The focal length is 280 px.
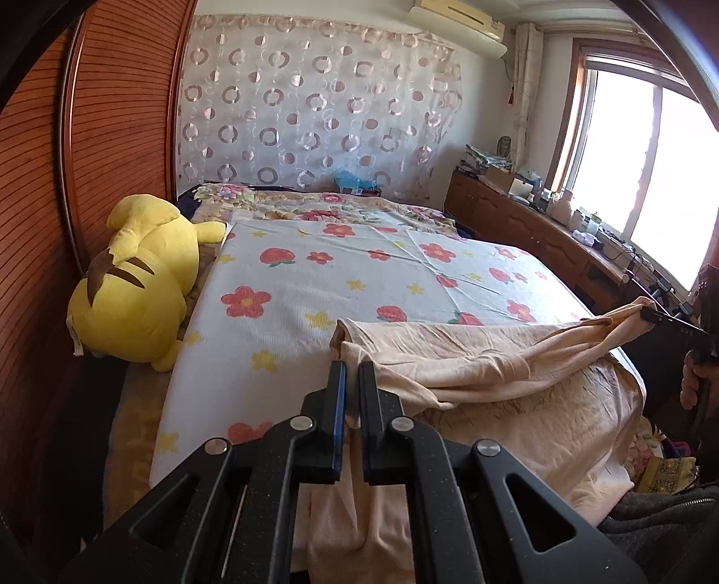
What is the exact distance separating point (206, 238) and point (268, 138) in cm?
152.3

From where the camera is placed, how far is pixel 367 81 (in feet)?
5.119

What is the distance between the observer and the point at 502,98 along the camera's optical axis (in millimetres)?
1717

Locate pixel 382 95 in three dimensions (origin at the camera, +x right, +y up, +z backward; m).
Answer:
(0.225, 1.542, -1.644)

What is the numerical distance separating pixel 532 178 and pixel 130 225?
90.80 inches

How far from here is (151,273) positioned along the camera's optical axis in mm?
419

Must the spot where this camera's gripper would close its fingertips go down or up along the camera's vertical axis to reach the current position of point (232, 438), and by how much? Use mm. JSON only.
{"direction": "down", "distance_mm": 59}

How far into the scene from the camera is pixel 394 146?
191.3 cm

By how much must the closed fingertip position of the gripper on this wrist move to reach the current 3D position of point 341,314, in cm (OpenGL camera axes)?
(-1.1, 2.2, -15.6)

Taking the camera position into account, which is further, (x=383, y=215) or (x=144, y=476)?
(x=383, y=215)

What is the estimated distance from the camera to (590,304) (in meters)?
1.052

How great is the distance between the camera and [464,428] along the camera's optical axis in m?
0.179

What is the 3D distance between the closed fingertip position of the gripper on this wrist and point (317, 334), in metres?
0.133

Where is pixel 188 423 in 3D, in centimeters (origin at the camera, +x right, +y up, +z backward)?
(-11.7, -8.6, -15.9)

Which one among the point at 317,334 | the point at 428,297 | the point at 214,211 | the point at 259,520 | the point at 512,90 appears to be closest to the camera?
the point at 259,520

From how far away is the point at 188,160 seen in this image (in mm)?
1628

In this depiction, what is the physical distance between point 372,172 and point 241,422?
216.8 centimetres

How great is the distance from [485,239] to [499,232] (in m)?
0.150

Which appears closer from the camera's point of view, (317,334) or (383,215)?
(317,334)

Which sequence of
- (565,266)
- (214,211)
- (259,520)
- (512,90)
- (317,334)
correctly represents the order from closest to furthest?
(259,520), (317,334), (214,211), (565,266), (512,90)

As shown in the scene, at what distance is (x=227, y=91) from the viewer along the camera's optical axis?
4.569 feet

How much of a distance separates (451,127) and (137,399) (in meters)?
2.528

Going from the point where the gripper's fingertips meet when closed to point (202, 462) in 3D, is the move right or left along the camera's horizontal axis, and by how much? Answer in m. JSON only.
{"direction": "left", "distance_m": 0.039}

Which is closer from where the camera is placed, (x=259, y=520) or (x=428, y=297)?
(x=259, y=520)

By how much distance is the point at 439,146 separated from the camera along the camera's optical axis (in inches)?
77.21

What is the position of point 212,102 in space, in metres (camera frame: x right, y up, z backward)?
(-0.998, 1.426, -1.412)

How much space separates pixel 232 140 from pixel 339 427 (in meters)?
2.166
